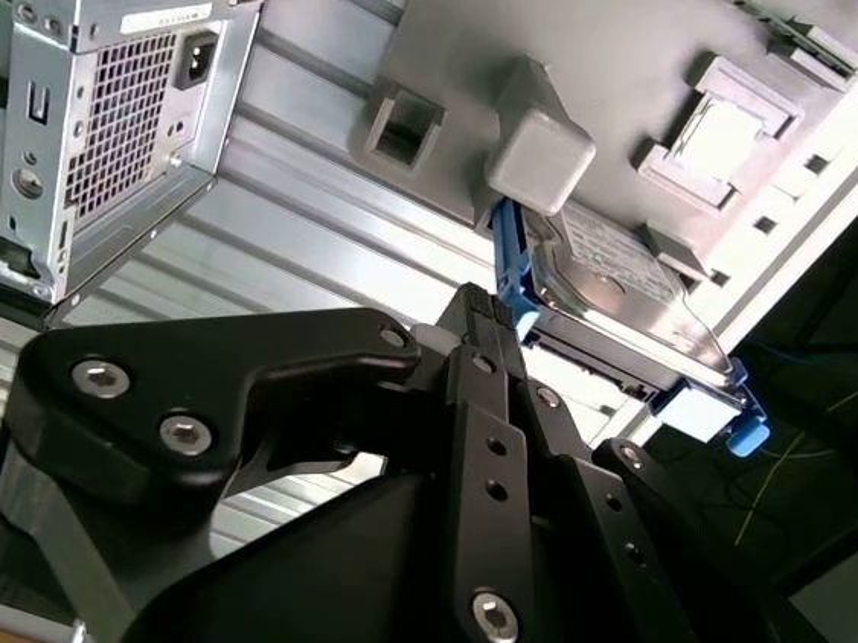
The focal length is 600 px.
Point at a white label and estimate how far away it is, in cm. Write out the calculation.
Location: (602, 247)
Endpoints: (565, 225), (674, 290)
Span in pixels = sqrt((674 - 565)**2 + (290 - 225)**2) = 127 px
Physical span ~ 6.1 cm
Distance from the camera = focal length * physical span / span in pixels = 600 * 6.1 / 127 = 28.8 cm
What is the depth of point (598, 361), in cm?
23.0
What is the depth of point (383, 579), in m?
0.072
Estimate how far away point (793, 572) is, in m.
1.730
